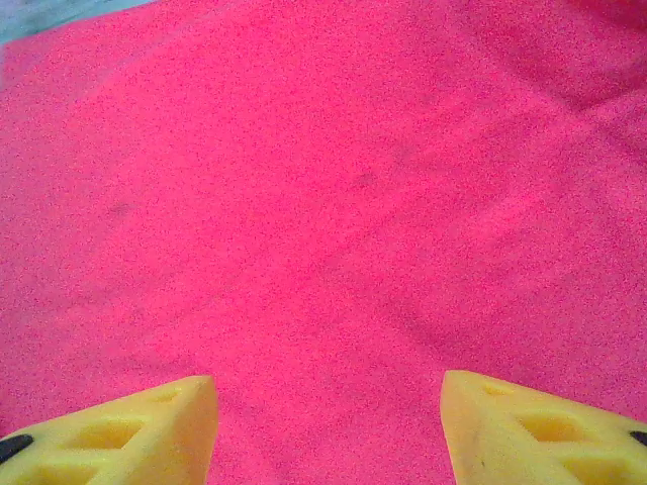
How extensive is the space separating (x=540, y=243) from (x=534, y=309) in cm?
2.9

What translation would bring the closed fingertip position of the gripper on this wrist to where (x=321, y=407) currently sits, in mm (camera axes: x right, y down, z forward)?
(-3, 53, 119)

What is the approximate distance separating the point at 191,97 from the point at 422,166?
16.3 centimetres

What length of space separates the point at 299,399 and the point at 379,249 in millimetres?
96

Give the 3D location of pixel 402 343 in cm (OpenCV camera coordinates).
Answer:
(3.8, 4.9, 19.3)

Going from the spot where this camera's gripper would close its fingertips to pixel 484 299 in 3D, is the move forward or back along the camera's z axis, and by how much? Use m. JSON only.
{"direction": "forward", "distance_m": 0.083}

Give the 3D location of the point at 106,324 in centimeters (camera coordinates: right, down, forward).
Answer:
(-16.5, 6.2, 29.5)

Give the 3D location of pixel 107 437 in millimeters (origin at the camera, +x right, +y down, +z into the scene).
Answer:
(-40, 36, 73)

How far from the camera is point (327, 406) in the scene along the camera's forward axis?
0.692ft

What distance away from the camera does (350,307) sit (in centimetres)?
20.6

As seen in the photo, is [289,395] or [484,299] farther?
[289,395]

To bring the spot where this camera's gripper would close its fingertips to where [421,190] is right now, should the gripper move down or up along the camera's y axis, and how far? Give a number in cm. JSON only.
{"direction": "up", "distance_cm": 6.1}

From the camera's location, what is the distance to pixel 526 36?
17.0 centimetres

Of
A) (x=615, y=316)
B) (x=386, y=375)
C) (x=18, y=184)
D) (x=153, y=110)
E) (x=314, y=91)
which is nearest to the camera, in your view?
(x=615, y=316)

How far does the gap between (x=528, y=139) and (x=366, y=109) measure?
79 mm

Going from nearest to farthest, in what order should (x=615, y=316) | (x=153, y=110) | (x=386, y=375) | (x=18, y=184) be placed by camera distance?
(x=615, y=316), (x=386, y=375), (x=153, y=110), (x=18, y=184)

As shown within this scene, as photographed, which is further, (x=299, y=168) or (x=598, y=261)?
(x=299, y=168)

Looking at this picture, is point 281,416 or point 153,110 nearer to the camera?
point 281,416

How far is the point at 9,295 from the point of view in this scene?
0.360m

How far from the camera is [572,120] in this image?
0.162 m

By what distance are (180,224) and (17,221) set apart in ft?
0.676

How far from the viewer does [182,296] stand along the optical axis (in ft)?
0.853

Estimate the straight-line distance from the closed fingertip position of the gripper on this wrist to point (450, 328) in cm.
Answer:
10.6

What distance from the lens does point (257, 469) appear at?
0.231m

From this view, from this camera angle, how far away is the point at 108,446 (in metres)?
0.073

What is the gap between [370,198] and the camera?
20.2cm

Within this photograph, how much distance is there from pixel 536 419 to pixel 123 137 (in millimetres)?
308
